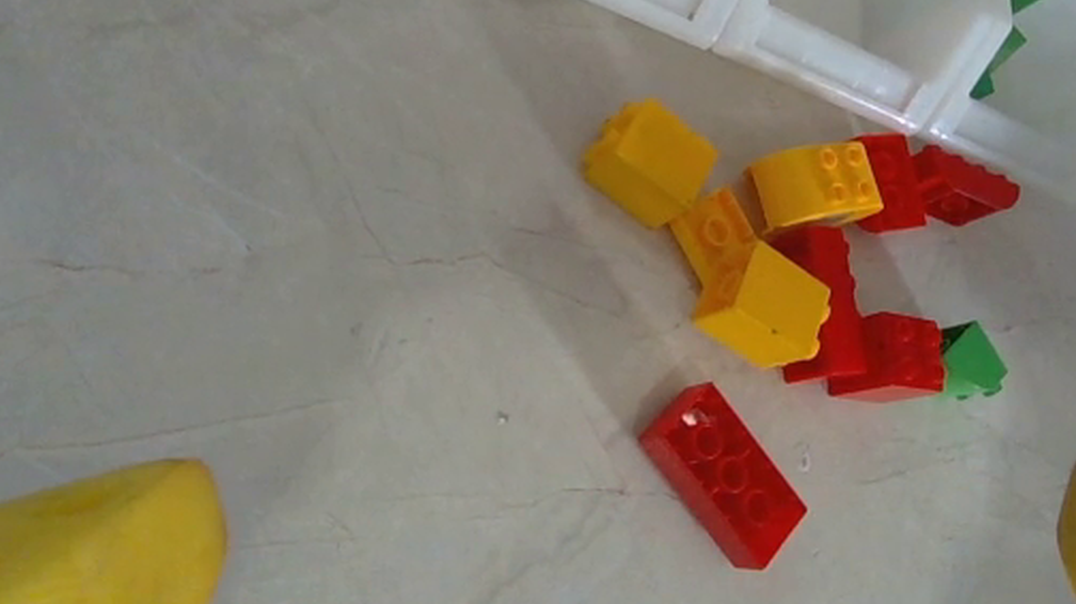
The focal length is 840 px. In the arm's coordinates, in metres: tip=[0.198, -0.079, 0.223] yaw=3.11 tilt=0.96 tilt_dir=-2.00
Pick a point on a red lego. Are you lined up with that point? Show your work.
Red lego: pixel (699, 440)
Where the gripper would land if lowered vertically: (309, 531)
Gap right in the image ≈ 0.134 m
Gap up in the image ≈ 0.032 m
Image right, in the arm's axes = (cos(yaw), sin(yaw)) = (cos(3.11), sin(3.11)) = (-1.000, 0.032)
Image up, in the arm's axes = (-sin(yaw), cos(yaw)) = (-0.032, -1.000)
Move = gap right · image right + gap up · image up = 0.134 · (-1.000, 0.032) + 0.032 · (-0.032, -1.000) = (-0.135, -0.028) m
New position = tip + move = (0.198, -0.079) + (-0.135, -0.028) = (0.063, -0.107) m
Length of the move = √((-0.135)² + (-0.028)²) = 0.138 m
Lined up (within 0.02 m)? 0.138 ≥ 0.02, so no
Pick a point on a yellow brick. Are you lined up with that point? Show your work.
Yellow brick: pixel (647, 161)
Where the gripper would land if lowered vertically: (309, 531)
Gap right in the image ≈ 0.104 m
Gap up in the image ≈ 0.135 m
Image right, in the arm's axes = (cos(yaw), sin(yaw)) = (cos(3.11), sin(3.11)) = (-1.000, 0.032)
Image up, in the arm's axes = (-sin(yaw), cos(yaw)) = (-0.032, -1.000)
Move = gap right · image right + gap up · image up = 0.104 · (-1.000, 0.032) + 0.135 · (-0.032, -1.000) = (-0.108, -0.132) m
New position = tip + move = (0.198, -0.079) + (-0.108, -0.132) = (0.090, -0.211) m
Length of the move = √((-0.108)² + (-0.132)²) = 0.171 m
Lined up (within 0.02 m)? 0.171 ≥ 0.02, so no
